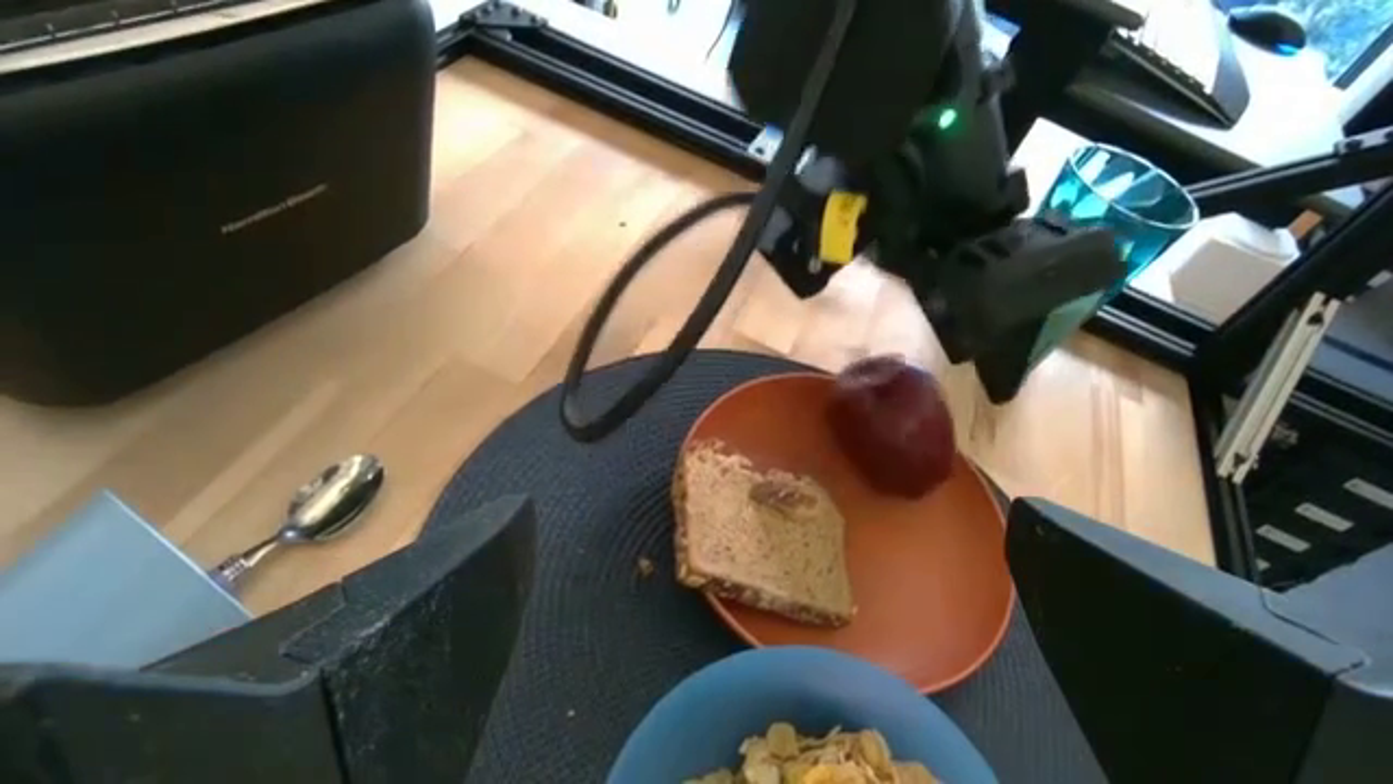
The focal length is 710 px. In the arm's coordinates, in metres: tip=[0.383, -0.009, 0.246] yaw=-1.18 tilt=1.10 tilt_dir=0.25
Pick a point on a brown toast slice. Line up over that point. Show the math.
Brown toast slice: at (762, 536)
Going straight down, the gripper lands: below the picture
Error right in the picture ~ 0.079 m
Error up in the picture ~ 0.134 m
Picture right, in the arm's axes = (cos(yaw), sin(yaw)) = (cos(-1.18), sin(-1.18)) = (0.381, -0.925)
Picture up, in the arm's axes = (-sin(yaw), cos(yaw)) = (0.925, 0.381)
Move = error right * picture right + error up * picture up = 0.079 * (0.381, -0.925) + 0.134 * (0.925, 0.381) = (0.154, -0.022) m
Target = tip + move = (0.383, -0.009) + (0.154, -0.022) = (0.537, -0.031) m
Length of the move = sqrt(0.154**2 + (-0.022)**2) = 0.156 m
Lined up already (within 0.02 m)? 0.156 >= 0.02, so no
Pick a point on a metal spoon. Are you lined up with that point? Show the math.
Metal spoon: at (316, 512)
Going straight down, the gripper lands: below the picture
Error right in the picture ~ -0.138 m
Error up in the picture ~ 0.124 m
Picture right, in the arm's axes = (cos(yaw), sin(yaw)) = (cos(-1.18), sin(-1.18)) = (0.381, -0.925)
Picture up, in the arm's axes = (-sin(yaw), cos(yaw)) = (0.925, 0.381)
Move = error right * picture right + error up * picture up = -0.138 * (0.381, -0.925) + 0.124 * (0.925, 0.381) = (0.062, 0.175) m
Target = tip + move = (0.383, -0.009) + (0.062, 0.175) = (0.445, 0.166) m
Length of the move = sqrt(0.062**2 + 0.175**2) = 0.186 m
Lined up (within 0.02 m)? 0.186 >= 0.02, so no
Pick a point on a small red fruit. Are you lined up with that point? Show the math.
Small red fruit: at (893, 423)
Going straight down, the gripper lands: below the picture
Error right in the picture ~ 0.143 m
Error up in the picture ~ 0.190 m
Picture right, in the arm's axes = (cos(yaw), sin(yaw)) = (cos(-1.18), sin(-1.18)) = (0.381, -0.925)
Picture up, in the arm's axes = (-sin(yaw), cos(yaw)) = (0.925, 0.381)
Move = error right * picture right + error up * picture up = 0.143 * (0.381, -0.925) + 0.190 * (0.925, 0.381) = (0.230, -0.060) m
Target = tip + move = (0.383, -0.009) + (0.230, -0.060) = (0.613, -0.069) m
Length of the move = sqrt(0.230**2 + (-0.060)**2) = 0.238 m
Lined up (within 0.02 m)? 0.238 >= 0.02, so no
